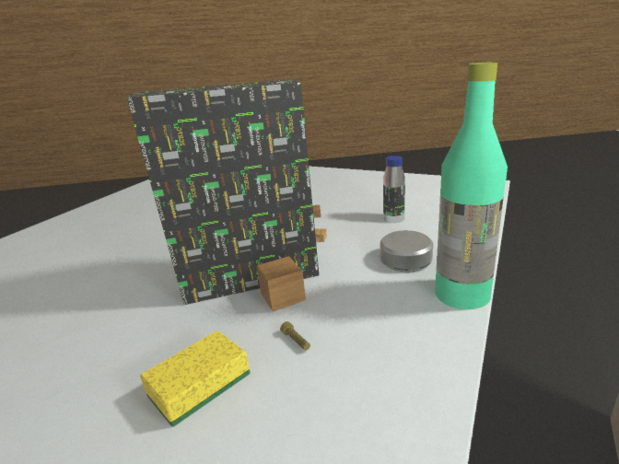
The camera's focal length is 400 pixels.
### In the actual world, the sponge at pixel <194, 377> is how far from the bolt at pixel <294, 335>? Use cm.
Approx. 12.4 cm.

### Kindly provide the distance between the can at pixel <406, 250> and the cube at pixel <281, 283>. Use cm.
Approx. 19.9 cm.

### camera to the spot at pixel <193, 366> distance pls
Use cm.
Approx. 43.5 cm.

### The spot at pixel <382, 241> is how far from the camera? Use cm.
Approx. 64.1 cm.

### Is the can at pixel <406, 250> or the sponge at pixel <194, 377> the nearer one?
The sponge.

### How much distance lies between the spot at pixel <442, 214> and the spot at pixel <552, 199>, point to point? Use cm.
Approx. 247.0 cm.

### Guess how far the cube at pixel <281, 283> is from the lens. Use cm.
Approx. 54.8 cm.

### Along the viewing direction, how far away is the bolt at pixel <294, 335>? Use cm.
Approx. 49.4 cm.

